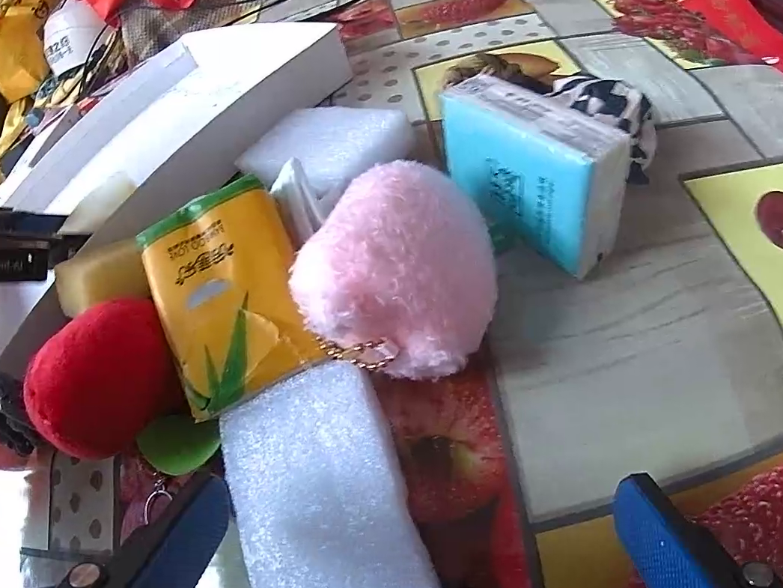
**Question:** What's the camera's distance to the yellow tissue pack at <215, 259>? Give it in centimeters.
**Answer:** Roughly 13.8 cm

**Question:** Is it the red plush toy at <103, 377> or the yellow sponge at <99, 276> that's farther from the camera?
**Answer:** The yellow sponge

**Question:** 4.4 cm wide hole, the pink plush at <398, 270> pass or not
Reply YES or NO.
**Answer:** NO

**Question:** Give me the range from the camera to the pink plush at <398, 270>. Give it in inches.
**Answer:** Roughly 4.7 in

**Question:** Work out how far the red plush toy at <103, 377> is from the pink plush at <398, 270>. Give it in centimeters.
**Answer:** Roughly 9.9 cm

